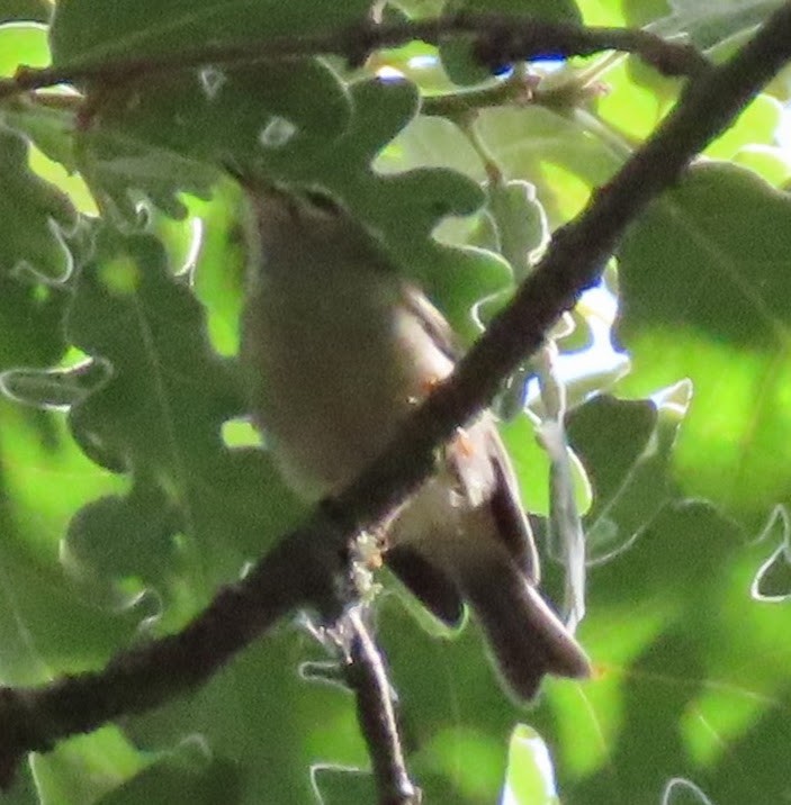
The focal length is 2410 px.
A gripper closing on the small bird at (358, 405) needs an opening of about 3.8 cm.
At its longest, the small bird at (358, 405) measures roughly 10.9 cm.
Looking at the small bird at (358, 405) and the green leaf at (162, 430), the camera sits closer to the green leaf.
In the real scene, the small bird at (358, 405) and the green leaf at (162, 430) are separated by 7.1 cm, point to point.
